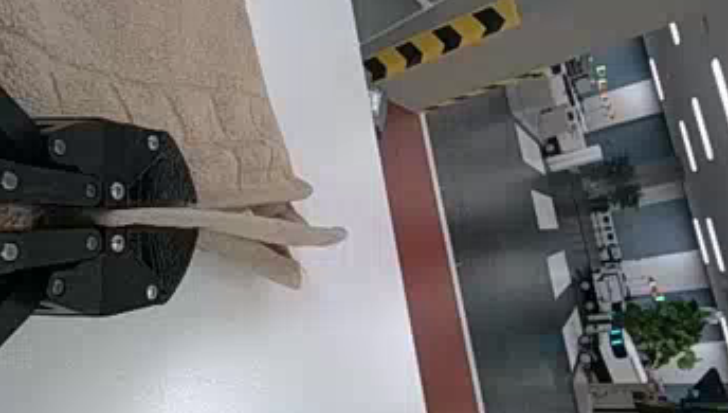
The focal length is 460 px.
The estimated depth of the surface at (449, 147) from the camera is 138 in.
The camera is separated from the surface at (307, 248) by 12 in.
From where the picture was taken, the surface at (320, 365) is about 12 in away.
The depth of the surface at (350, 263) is 14 in.
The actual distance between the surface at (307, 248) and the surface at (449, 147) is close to 130 in.
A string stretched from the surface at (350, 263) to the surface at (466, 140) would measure 149 in.
